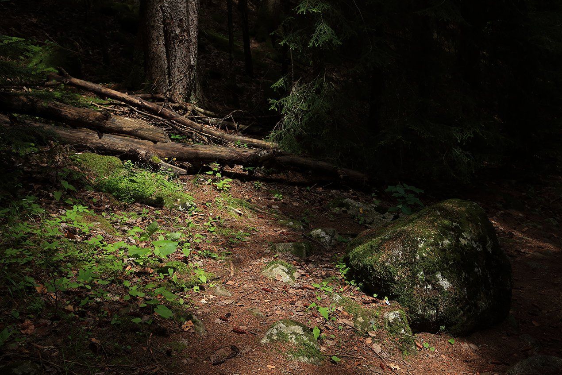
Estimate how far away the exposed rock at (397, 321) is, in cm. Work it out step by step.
Opposite edges: (383, 313), (411, 333)
Physical span ≈ 38.8 cm
Span in the image = √((411 - 383)² + (333 - 313)²) = 34 px
Focal length ≈ 370 px
Distance from the camera = focal length · physical span / span in the image = 370 · 38.8 / 34 = 422.2 cm
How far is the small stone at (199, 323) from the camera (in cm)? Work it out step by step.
Opposite edges: (192, 314), (202, 336)
Physical span ≈ 23.3 cm
Span in the image = √((202 - 192)² + (336 - 314)²) = 24 px
Distance from the camera = focal length · physical span / span in the image = 370 · 23.3 / 24 = 359.2 cm
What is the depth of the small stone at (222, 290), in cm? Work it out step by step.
Opposite edges: (213, 288), (231, 295)
Physical span ≈ 22.3 cm
Span in the image = √((231 - 213)² + (295 - 288)²) = 19 px
Distance from the camera = focal length · physical span / span in the image = 370 · 22.3 / 19 = 434.3 cm
